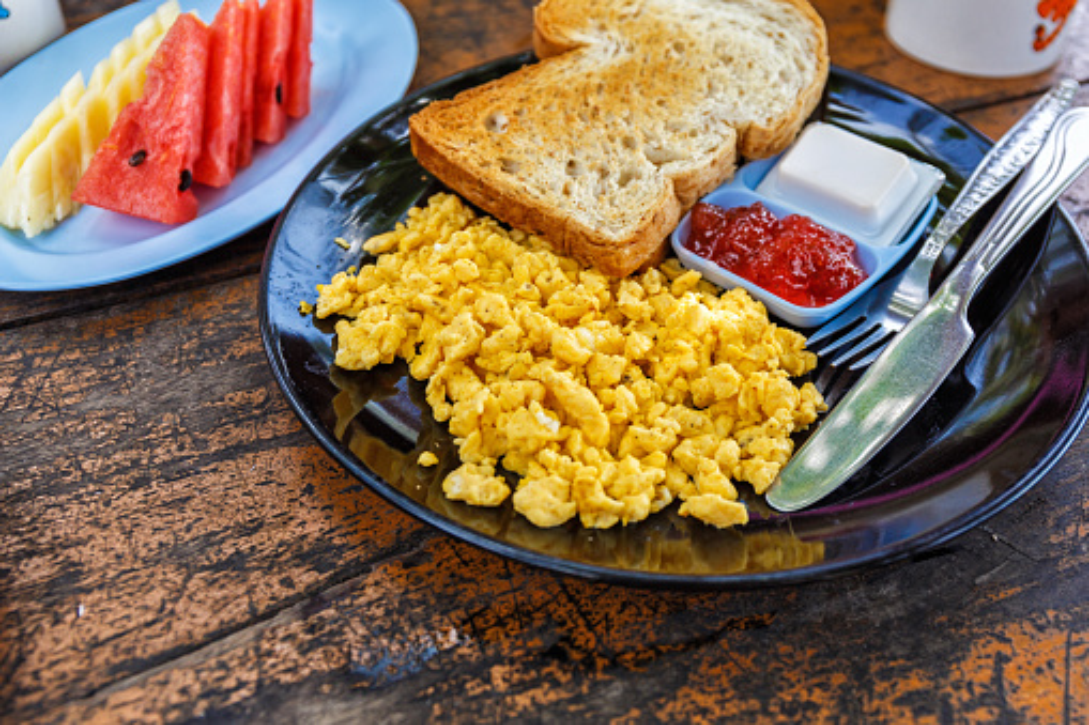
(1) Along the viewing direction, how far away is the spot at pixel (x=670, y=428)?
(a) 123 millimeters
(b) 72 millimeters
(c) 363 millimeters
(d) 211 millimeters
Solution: c
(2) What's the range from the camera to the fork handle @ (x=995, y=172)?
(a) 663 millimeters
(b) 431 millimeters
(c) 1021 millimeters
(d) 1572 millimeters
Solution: b
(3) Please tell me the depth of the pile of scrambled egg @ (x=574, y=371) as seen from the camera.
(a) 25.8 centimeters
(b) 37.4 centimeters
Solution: b
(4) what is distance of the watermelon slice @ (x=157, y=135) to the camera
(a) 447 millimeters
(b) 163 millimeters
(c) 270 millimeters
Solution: a
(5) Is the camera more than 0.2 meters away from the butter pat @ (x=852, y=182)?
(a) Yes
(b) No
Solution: a
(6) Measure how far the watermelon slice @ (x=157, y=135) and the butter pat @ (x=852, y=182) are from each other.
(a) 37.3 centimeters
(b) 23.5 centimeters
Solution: b
